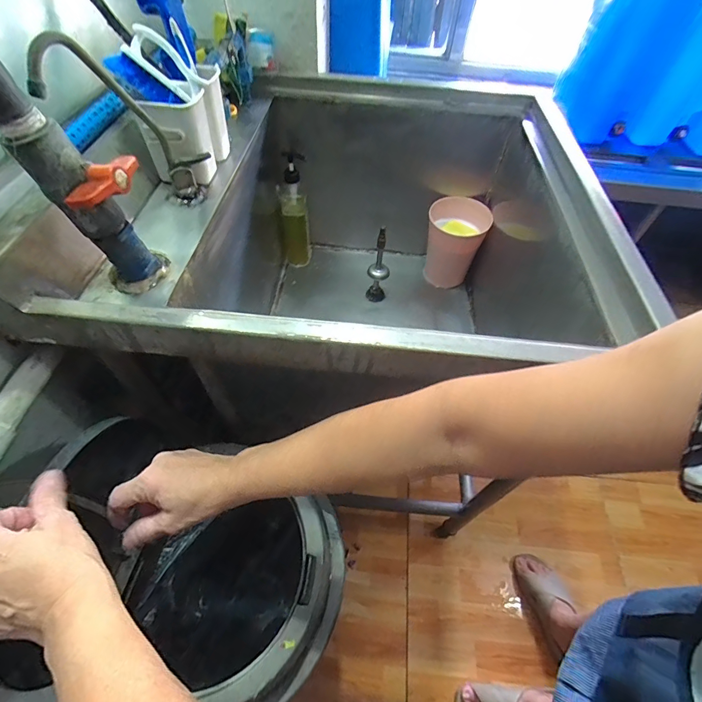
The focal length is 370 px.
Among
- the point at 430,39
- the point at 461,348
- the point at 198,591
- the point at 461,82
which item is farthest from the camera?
the point at 430,39

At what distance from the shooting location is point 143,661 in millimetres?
227

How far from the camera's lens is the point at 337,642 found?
0.95 meters

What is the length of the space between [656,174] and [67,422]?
5.687 ft

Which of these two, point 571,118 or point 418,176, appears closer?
point 418,176

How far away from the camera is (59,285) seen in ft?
1.33

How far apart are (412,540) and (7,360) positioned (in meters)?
1.05

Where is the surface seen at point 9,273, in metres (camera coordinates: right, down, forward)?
(-0.333, -0.076, 0.365)

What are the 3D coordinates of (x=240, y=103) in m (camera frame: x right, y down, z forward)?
(-0.209, -0.468, 0.707)

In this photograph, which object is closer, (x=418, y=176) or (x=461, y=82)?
(x=418, y=176)

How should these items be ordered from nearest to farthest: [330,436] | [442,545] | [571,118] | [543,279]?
[330,436], [543,279], [442,545], [571,118]

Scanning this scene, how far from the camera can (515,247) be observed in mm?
880

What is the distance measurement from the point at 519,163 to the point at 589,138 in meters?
0.95

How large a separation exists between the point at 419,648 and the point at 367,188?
1242 millimetres

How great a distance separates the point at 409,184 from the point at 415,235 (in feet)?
0.58

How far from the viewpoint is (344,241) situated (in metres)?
1.20

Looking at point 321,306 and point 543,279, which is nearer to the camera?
point 543,279

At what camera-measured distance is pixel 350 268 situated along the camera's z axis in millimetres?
1069

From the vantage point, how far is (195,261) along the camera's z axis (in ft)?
1.63

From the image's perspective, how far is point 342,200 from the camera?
3.589 ft

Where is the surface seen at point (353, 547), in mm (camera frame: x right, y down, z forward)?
(7, 583, 1112)

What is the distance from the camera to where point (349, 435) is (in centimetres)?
31.2

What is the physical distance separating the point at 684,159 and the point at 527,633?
1.59 m
